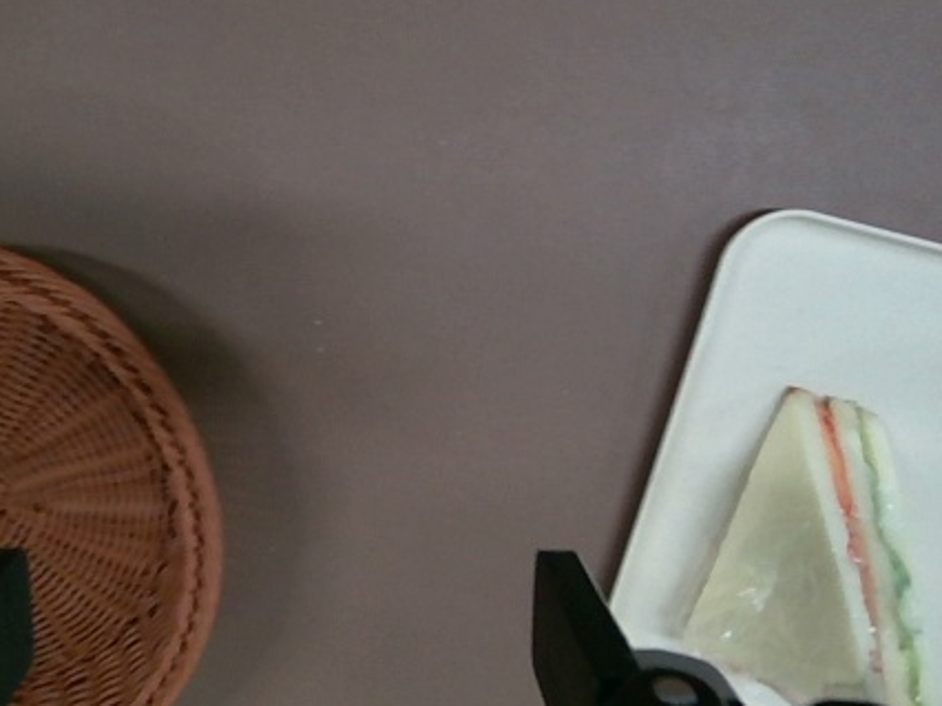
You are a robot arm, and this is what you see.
Q1. What advance is still needed to bring the fingertips level with the tray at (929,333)? Tell me briefly.
A1. Estimated 25.0 cm.

Q2. how far do I still have to push forward to be even with the sandwich
Tell me briefly.
A2. 22.4 cm forward.

Q3. teleop check: sideways distance from claw to the tray? Tell me briefly.
A3. Probably 29.4 cm to the right.

Q4. Is the sandwich left or right of the gripper, and by how much? Answer in a sentence.
A4. I'd say 23.1 cm to the right.

